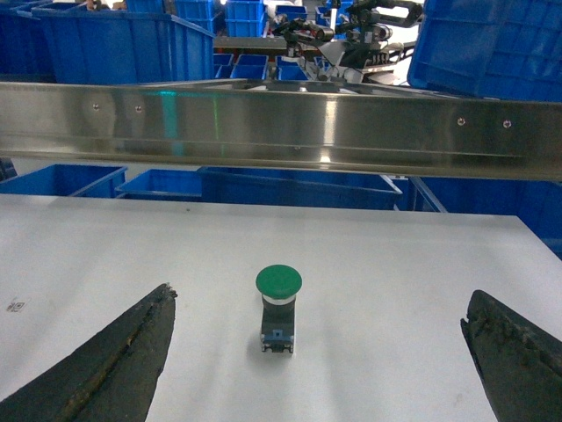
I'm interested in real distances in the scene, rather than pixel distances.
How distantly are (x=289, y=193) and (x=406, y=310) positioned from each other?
0.48m

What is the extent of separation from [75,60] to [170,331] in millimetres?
1021

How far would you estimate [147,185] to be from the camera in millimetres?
1409

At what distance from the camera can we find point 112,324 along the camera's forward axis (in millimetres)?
81

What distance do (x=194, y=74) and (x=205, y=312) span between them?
88.5 centimetres

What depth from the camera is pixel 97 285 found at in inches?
15.05

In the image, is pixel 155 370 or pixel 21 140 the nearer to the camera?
pixel 155 370

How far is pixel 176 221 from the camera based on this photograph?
0.49 metres

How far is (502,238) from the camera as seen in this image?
1.578 feet

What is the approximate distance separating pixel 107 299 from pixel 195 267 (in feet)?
0.31

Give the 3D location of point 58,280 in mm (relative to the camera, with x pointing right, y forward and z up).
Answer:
(-252, 388, -67)

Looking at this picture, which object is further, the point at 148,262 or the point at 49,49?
the point at 49,49

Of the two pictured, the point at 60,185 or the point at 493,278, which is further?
the point at 60,185

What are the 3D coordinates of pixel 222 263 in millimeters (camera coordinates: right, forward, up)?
(-76, 419, -53)

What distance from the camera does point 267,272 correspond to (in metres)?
0.30

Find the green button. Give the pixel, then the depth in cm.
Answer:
(278, 308), 29.1 cm

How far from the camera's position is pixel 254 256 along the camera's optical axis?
431 millimetres

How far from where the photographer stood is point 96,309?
35.3 cm
